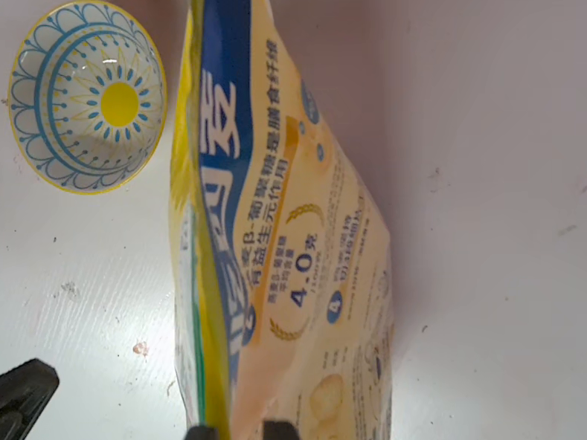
Question: How much extra depth does point (42, 291) have over point (461, 29)?
Answer: Point (42, 291) sits 72 mm further back.

Question: How big is the depth gap between point (544, 140) and point (252, 119)?
Answer: 217 mm behind.

Question: Which is nearer to the camera, would you say: point (572, 102) or point (234, 295)?
Answer: Point (234, 295) is closer.

